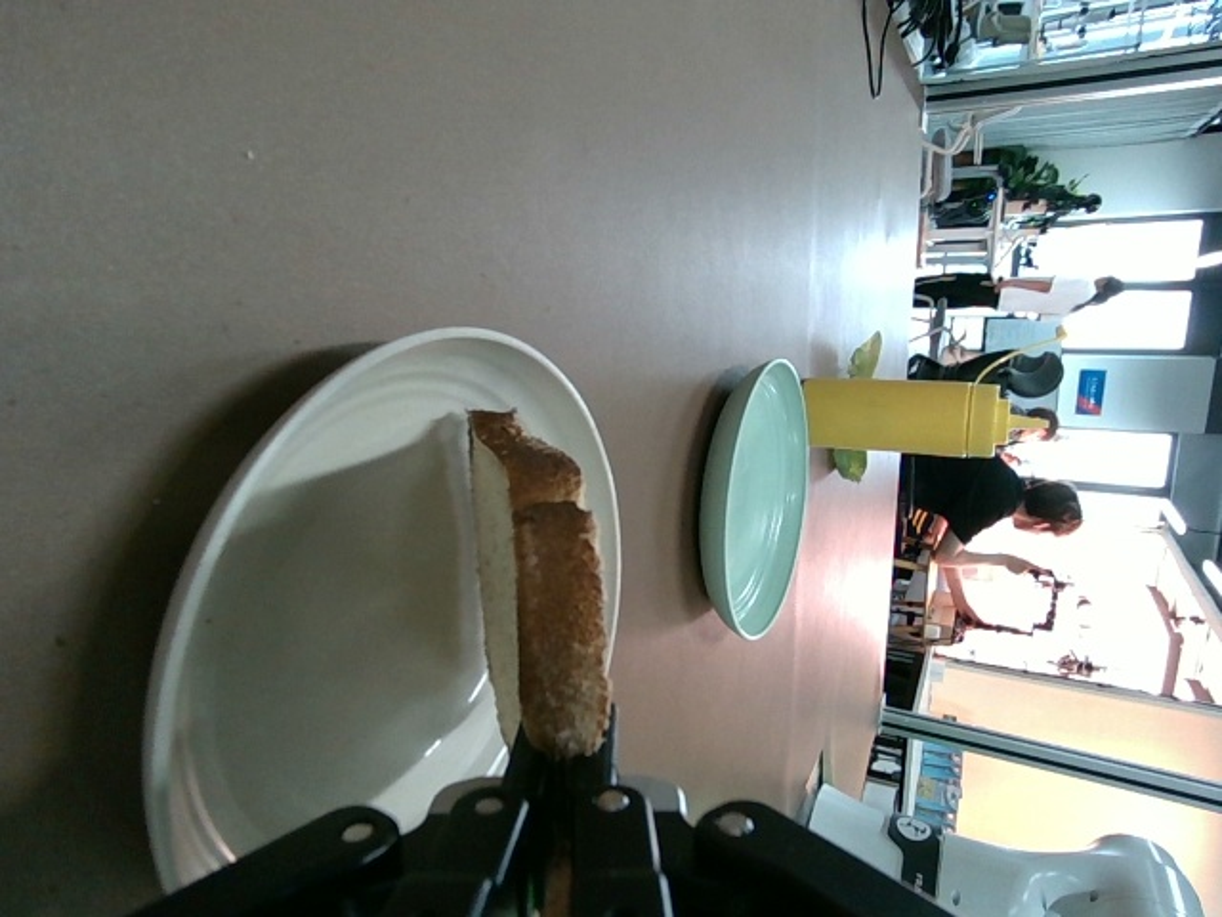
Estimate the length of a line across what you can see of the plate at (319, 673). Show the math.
Physical size: about 18.0 cm
Edges: (156, 862), (571, 385)
Size in pixels = sqrt((571 - 156)^2 + (862 - 385)^2) = 632 px
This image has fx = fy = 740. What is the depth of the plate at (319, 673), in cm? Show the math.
Distance from the camera = focal length * physical size / size in pixels = 740 * 18.0 / 632 = 21.1 cm
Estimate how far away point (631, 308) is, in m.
0.372
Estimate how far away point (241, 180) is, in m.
0.180
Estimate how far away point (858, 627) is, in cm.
115.5
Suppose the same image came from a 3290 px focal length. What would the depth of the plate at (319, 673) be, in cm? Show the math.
Distance from the camera = focal length * physical size / size in pixels = 3290 * 18.0 / 632 = 93.7 cm
